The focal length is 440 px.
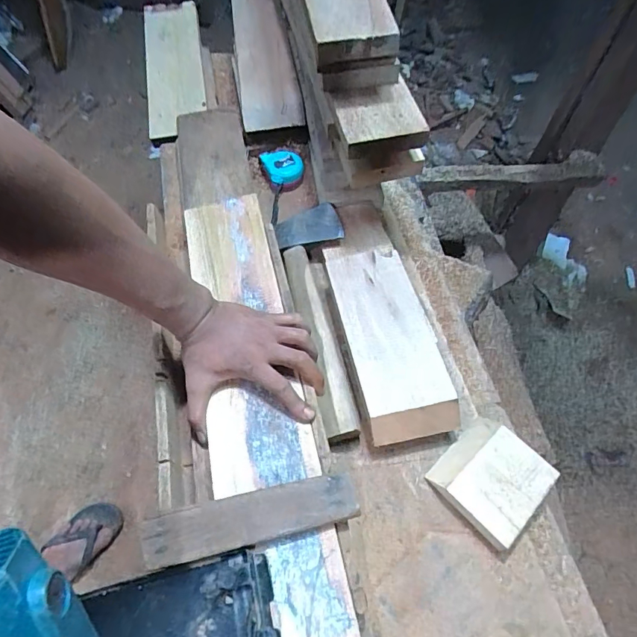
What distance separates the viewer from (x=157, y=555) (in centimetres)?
38.0

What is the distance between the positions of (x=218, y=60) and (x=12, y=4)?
1.847 m

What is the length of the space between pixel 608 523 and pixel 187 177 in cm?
145.8

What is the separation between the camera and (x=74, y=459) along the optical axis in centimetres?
114.9

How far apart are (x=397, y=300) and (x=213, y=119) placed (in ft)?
1.582

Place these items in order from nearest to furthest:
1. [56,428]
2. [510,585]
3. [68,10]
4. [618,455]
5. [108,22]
1. [510,585]
2. [56,428]
3. [618,455]
4. [68,10]
5. [108,22]

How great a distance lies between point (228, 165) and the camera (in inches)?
27.95

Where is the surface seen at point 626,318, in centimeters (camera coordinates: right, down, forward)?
(114.3, 0.1, 163.8)

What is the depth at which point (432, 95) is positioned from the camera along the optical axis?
2.039 m

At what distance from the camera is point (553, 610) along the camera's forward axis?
44.6 cm

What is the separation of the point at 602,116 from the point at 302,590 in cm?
115.6

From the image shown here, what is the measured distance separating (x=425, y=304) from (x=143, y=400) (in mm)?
890

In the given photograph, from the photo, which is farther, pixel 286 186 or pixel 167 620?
pixel 286 186

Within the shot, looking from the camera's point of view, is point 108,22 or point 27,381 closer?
point 27,381

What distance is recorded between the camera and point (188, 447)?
0.492m

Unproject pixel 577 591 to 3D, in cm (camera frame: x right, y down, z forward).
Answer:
(27.3, 28.7, 46.5)

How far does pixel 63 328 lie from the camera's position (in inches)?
53.13

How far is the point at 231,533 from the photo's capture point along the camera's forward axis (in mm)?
387

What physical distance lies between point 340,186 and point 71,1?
212.4 cm

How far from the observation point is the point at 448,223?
4.200 ft

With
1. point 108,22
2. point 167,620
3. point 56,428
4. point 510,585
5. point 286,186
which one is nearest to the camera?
point 167,620

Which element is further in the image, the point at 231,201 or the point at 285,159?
the point at 285,159

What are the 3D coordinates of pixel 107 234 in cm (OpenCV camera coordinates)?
(-16.6, -6.6, 34.7)
